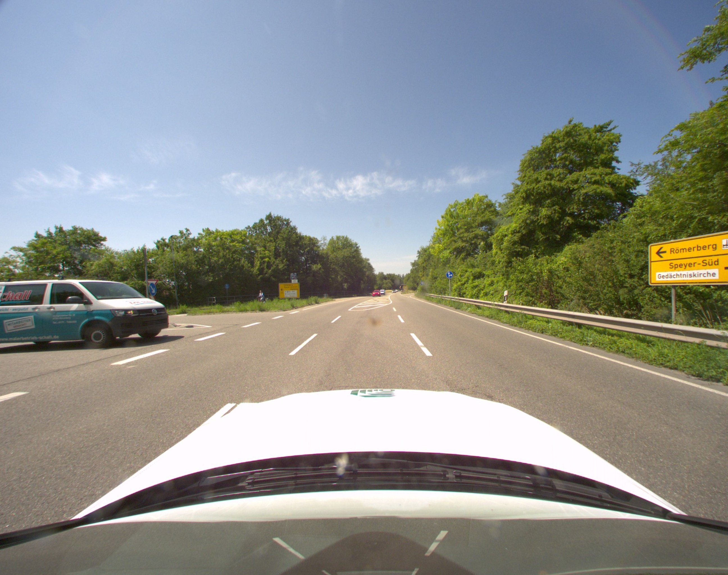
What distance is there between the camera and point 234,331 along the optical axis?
10016 mm

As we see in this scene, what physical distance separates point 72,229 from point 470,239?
4596 centimetres

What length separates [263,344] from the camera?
7.40m

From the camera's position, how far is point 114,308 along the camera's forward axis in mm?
7414

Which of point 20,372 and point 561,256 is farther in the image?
point 561,256

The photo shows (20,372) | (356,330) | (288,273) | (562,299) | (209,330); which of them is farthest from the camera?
(288,273)

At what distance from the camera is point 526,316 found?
10498 mm

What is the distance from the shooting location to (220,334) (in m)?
9.33

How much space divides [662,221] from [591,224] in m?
10.7

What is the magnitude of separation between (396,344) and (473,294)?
16.4 meters

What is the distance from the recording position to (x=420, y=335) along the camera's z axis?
8454 mm

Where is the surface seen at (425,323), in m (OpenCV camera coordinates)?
(2.29, 1.52, 11.14)

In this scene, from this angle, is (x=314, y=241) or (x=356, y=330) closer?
(x=356, y=330)

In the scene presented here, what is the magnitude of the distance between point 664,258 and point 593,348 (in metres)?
2.64

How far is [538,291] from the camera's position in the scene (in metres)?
13.0

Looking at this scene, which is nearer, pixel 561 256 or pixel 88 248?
pixel 561 256

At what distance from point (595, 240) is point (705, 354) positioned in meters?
8.92

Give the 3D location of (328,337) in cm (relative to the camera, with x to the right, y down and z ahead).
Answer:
(-123, 155, 822)

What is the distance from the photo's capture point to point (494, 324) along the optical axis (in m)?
10.6

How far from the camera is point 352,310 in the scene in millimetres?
18473

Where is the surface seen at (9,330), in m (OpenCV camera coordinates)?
(-9.60, 1.18, 7.27)

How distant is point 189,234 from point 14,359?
3668 centimetres

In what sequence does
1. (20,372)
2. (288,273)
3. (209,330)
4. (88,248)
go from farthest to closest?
(288,273) > (88,248) > (209,330) > (20,372)
